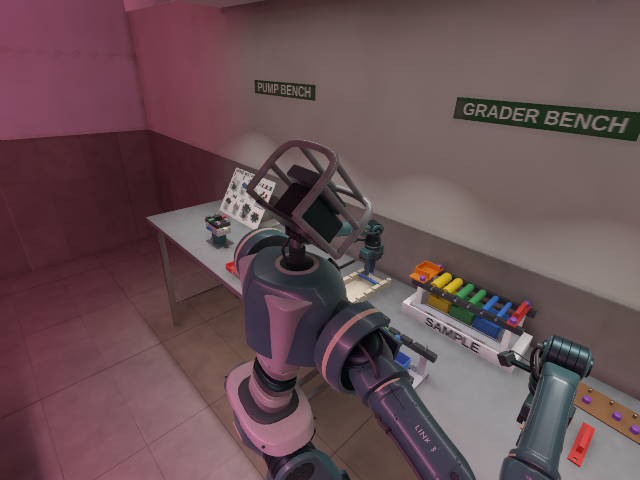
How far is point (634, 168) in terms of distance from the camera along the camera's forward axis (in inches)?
35.05

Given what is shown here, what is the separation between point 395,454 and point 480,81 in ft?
5.579

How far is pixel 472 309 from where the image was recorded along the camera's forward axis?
1.143 meters

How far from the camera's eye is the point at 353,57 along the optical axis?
1.406m

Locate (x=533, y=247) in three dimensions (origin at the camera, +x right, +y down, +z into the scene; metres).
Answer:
(0.707, 0.025, 1.121)

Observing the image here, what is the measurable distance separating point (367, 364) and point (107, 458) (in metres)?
1.704

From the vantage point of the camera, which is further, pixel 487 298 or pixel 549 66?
pixel 487 298

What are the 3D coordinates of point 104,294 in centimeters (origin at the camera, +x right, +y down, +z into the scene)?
(-175.5, 44.4, 275.5)

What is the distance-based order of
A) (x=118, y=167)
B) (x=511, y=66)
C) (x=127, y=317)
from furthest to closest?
1. (x=118, y=167)
2. (x=127, y=317)
3. (x=511, y=66)

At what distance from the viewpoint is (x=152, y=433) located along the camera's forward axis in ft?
5.700

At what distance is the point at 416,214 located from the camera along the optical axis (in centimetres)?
140.5

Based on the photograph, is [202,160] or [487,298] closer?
[487,298]

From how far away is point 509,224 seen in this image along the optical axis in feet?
3.786

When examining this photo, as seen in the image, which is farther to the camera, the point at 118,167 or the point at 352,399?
the point at 118,167

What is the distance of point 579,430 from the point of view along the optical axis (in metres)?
0.921

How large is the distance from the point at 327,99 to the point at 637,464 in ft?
5.268

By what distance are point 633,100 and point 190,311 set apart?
2665 mm

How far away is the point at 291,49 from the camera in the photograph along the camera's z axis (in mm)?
1643

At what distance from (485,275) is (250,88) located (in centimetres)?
159.6

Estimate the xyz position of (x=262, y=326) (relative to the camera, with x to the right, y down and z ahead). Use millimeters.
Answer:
(-123, 185, 725)

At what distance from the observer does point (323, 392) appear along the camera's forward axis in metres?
2.002

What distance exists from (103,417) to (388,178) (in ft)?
6.300

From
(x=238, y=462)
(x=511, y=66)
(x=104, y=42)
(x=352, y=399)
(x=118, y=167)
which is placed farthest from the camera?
(x=118, y=167)
